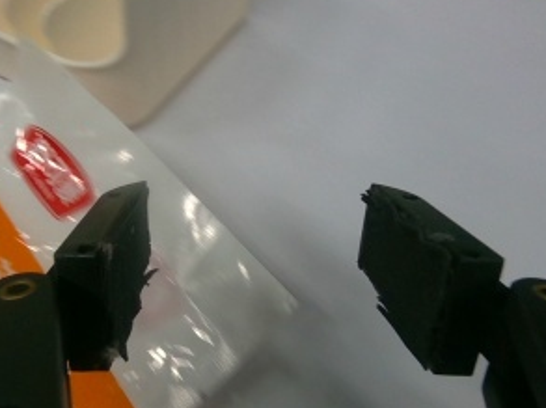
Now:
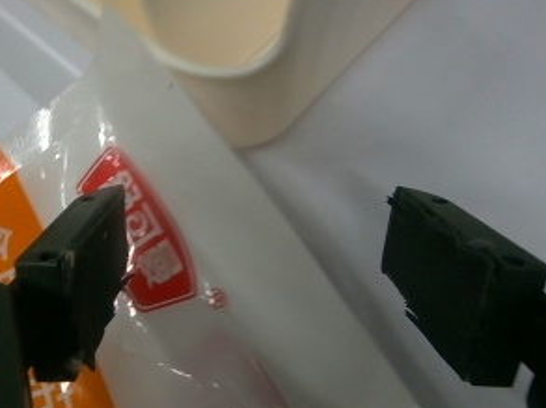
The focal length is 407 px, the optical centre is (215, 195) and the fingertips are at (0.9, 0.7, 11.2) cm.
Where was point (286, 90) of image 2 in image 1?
[142, 80]
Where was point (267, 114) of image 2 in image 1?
[134, 98]
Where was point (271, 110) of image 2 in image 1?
[137, 95]
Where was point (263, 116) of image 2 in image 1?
[132, 99]
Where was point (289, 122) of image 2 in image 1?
[155, 107]
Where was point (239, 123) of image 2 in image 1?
[116, 103]
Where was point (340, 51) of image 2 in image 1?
[182, 61]
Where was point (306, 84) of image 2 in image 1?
[160, 80]
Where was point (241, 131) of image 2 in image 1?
[120, 112]
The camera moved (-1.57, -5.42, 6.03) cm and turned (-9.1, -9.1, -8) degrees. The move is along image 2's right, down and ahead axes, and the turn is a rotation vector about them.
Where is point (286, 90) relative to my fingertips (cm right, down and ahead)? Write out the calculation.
In image 1: (142, 80)
Lens distortion: small
Without the rotation = (142, 80) rotated by (9.1, 9.1, 8) degrees = (227, 3)
Shift in y = 3 − 90 = -87 px
Pixels from centre = 3 − 195 = -192 px
Depth = (focal length × move down − pixels from centre × move ahead) / shift = (407 × (-5.42) − (-192) × 6.03) / (-87) = (-2205.94 − (-1157.76)) / (-87) = -1048.18 / (-87) = 12.0 cm
Right of the camera = (x − centre x) × depth / focal length = (286 − 215) × 12.0 / 407 = 2.1 cm
Down from the camera = (y − centre y) × depth / focal length = (90 − 195) × 12.0 / 407 = -3.1 cm
Offset = (right, down, depth) − fingertips = (2.1, -3.1, 12.0) − (0.9, 0.7, 11.2) = (1.2, -3.8, 0.8) cm
Between the fingers? no
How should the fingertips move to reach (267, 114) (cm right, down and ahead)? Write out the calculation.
In image 1: (134, 98)
Lens distortion: small
Without the rotation = (134, 98) rotated by (9.1, 9.1, 8) degrees = (216, 22)
Shift in y = 22 − 114 = -92 px
Pixels from centre = 22 − 195 = -173 px
Depth = (focal length × move down − pixels from centre × move ahead) / shift = (407 × (-5.42) − (-173) × 6.03) / (-92) = (-2205.94 − (-1043.19)) / (-92) = -1162.75 / (-92) = 12.6 cm
Right of the camera = (x − centre x) × depth / focal length = (267 − 215) × 12.6 / 407 = 1.6 cm
Down from the camera = (y − centre y) × depth / focal length = (114 − 195) × 12.6 / 407 = -2.5 cm
Offset = (right, down, depth) − fingertips = (1.6, -2.5, 12.6) − (0.9, 0.7, 11.2) = (0.7, -3.2, 1.4) cm
Between the fingers? no
